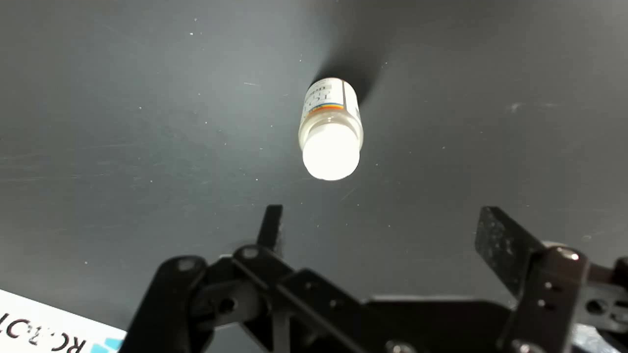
* **the small cylindrical bottle est. width:** 4.8 cm
